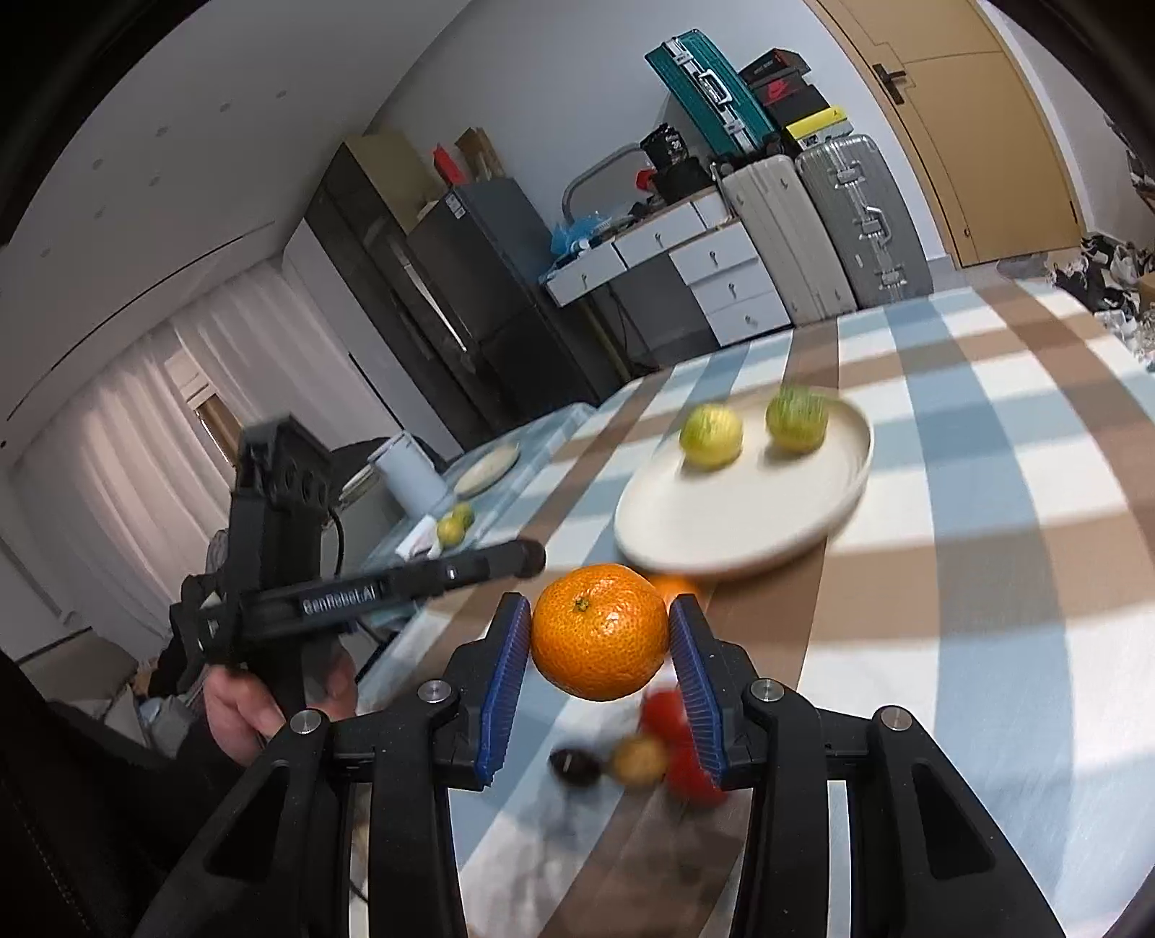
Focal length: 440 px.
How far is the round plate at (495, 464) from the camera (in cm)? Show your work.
Actual size ≈ 20.7 cm
Opposite edges: (458, 495), (518, 445)
Size in pixels = √((518 − 458)² + (495 − 445)²) = 78 px
Distance = focal length × actual size / size in pixels = 440 × 20.7 / 78 = 116.8 cm
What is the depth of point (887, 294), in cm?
139.8
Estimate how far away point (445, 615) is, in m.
0.425
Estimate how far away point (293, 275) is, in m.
2.917
